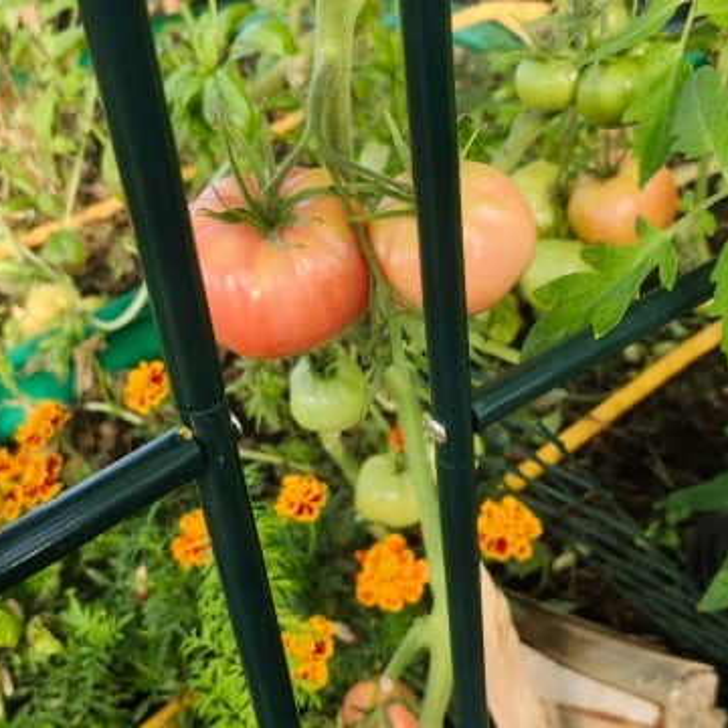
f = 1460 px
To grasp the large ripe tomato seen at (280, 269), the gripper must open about 80mm.
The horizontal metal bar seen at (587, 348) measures 16mm across.
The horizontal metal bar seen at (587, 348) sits 694mm from the camera.
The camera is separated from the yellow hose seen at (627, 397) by 1332mm.
